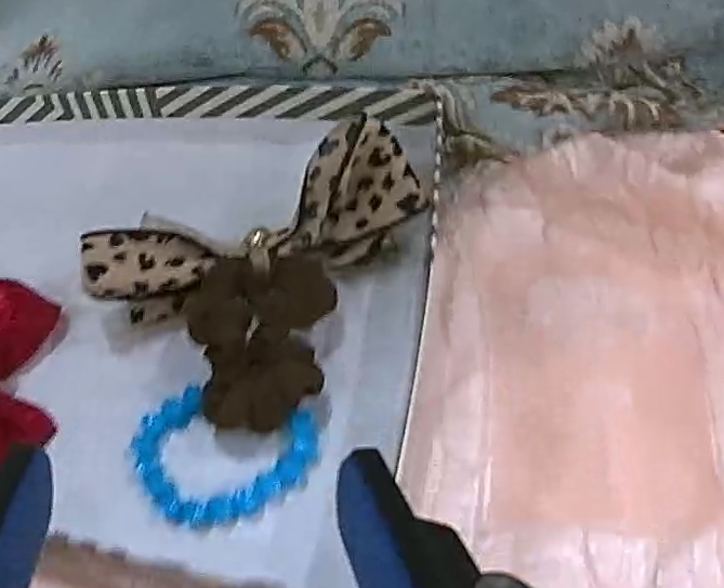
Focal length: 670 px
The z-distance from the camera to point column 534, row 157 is 31 cm.
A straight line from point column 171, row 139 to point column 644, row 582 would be 30 cm long.
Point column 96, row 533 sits 21 cm from the camera.
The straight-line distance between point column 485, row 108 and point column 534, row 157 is 4 cm.
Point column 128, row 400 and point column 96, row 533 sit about 6 cm from each other.
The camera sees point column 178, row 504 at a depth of 22 cm.
